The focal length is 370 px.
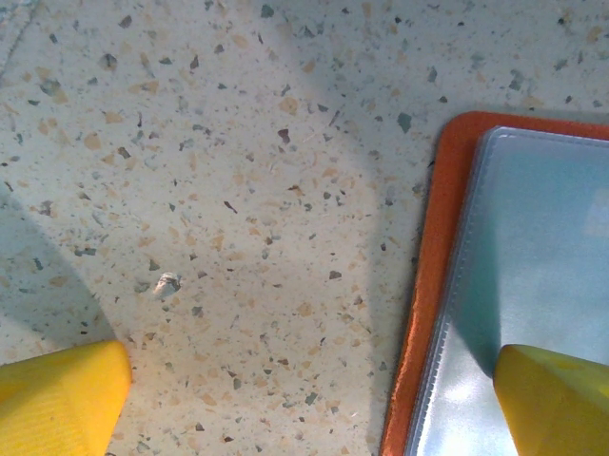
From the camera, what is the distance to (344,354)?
0.097 meters

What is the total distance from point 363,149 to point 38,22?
0.247 ft

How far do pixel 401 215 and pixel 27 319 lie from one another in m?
0.096

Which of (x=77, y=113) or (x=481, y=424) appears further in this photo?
(x=481, y=424)

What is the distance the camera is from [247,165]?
8.6 centimetres

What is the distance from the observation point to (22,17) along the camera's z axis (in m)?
0.078

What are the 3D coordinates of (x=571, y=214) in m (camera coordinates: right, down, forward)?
(0.061, -0.003, 0.083)

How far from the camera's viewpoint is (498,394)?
0.092 meters

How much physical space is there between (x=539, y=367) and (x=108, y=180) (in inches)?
4.07

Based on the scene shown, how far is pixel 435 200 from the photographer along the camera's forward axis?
0.292 feet

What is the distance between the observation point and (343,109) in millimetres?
84

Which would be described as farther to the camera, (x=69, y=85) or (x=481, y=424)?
(x=481, y=424)

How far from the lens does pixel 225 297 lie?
0.092 meters

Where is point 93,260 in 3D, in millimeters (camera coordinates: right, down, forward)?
(-51, 8, 89)

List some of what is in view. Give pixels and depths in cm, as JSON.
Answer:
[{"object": "card holder", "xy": [429, 284], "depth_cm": 9.3}]

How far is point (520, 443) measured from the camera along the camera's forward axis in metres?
0.083
